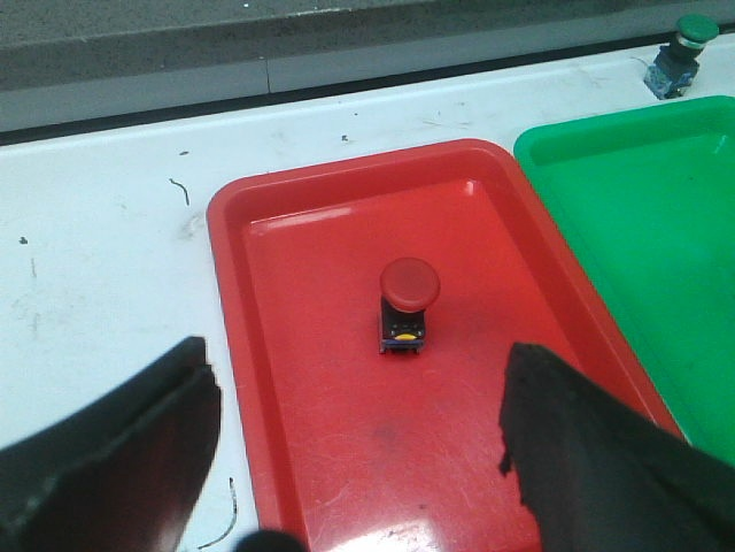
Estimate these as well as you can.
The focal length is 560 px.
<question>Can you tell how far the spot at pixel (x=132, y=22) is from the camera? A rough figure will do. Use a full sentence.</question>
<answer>The z-distance from the camera to the spot at pixel (x=132, y=22) is 46 cm.</answer>
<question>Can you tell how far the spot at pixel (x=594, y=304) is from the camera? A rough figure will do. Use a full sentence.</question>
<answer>The z-distance from the camera to the spot at pixel (x=594, y=304) is 41 cm.</answer>
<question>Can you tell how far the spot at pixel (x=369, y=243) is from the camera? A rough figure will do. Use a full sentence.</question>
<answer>The z-distance from the camera to the spot at pixel (x=369, y=243) is 46 cm.</answer>
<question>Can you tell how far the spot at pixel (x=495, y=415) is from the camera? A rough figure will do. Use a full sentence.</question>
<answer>The z-distance from the camera to the spot at pixel (x=495, y=415) is 38 cm.</answer>
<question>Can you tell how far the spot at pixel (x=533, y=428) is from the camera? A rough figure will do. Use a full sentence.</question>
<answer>The z-distance from the camera to the spot at pixel (x=533, y=428) is 10 cm.</answer>
